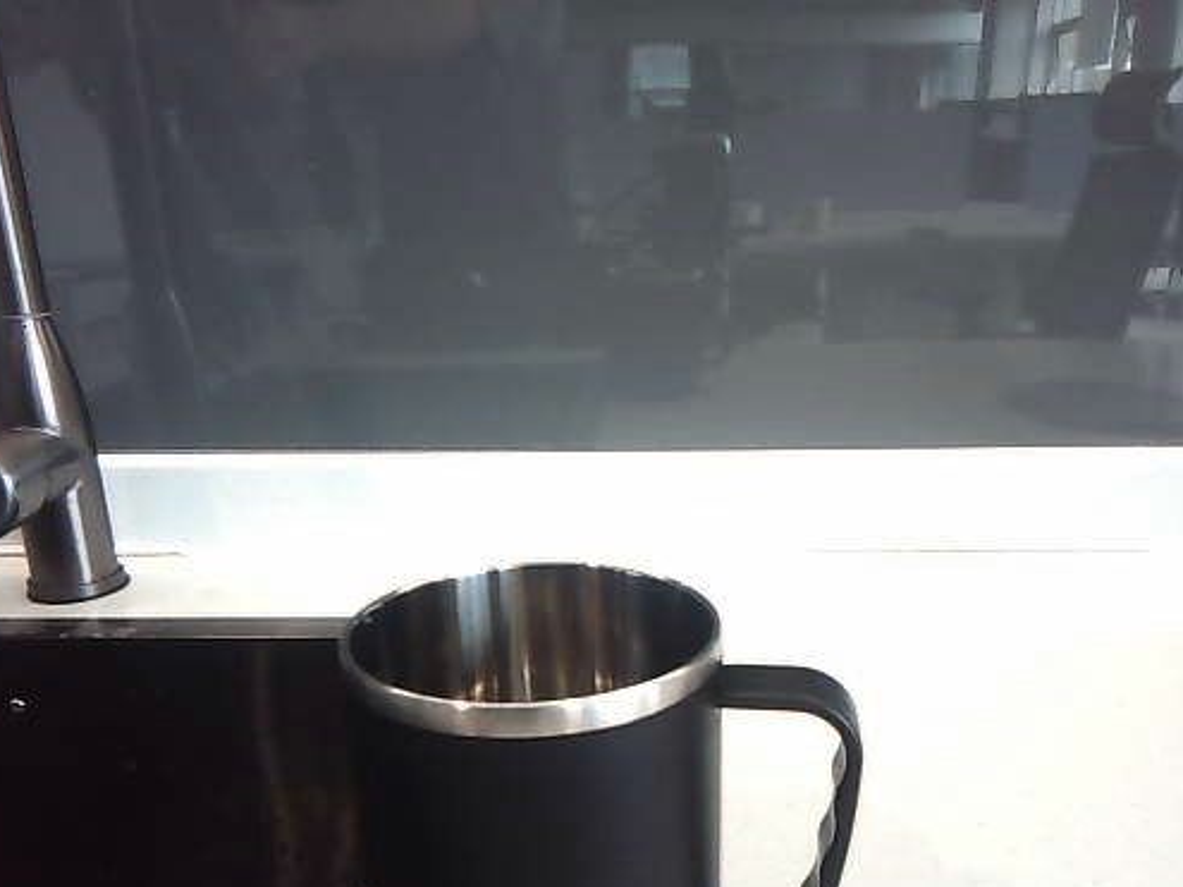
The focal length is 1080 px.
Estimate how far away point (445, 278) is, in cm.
59.3
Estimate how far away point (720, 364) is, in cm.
60.7
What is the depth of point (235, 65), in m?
0.556
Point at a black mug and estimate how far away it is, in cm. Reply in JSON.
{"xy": [538, 706], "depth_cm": 20.3}
